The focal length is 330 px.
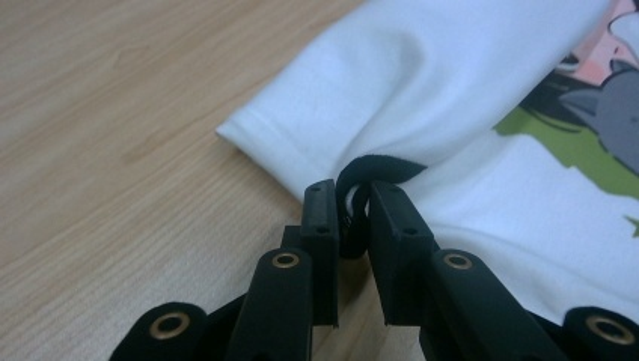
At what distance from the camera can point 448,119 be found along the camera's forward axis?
114 mm

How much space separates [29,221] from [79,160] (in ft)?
0.095

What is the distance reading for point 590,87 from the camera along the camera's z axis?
0.154 metres

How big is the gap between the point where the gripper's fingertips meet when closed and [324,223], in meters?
0.039

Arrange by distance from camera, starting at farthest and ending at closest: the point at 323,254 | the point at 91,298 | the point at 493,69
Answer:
the point at 493,69 > the point at 91,298 > the point at 323,254

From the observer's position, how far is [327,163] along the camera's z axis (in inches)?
4.47

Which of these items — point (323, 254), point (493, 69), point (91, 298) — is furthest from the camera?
point (493, 69)

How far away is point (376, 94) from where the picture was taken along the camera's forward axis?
13.4cm

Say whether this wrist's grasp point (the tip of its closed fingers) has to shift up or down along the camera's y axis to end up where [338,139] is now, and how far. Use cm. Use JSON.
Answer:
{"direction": "up", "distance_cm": 2.3}

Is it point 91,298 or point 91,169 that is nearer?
point 91,298

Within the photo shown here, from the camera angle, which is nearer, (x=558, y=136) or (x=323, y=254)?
(x=323, y=254)

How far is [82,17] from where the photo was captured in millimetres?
187

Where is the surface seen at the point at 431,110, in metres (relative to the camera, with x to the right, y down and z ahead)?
(0.039, -0.025, 0.114)

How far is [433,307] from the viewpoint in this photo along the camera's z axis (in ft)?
0.216

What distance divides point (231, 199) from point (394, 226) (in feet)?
0.236

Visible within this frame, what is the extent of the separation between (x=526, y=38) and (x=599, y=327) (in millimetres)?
122

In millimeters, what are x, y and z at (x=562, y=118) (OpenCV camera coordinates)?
(107, -28, 143)

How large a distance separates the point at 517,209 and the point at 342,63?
0.091m

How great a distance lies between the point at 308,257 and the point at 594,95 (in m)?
0.164

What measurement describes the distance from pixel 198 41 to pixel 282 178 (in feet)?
0.367

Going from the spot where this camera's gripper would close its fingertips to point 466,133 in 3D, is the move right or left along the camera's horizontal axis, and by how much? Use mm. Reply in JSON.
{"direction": "right", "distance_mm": 42}

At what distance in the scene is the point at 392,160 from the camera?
0.338 ft

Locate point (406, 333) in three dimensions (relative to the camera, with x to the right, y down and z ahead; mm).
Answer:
(27, 47, 100)

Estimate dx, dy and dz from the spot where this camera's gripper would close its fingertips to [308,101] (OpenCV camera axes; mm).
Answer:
(-14, -40, 21)

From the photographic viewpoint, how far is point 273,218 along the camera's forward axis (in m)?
0.120

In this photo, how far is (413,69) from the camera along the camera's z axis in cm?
12.8
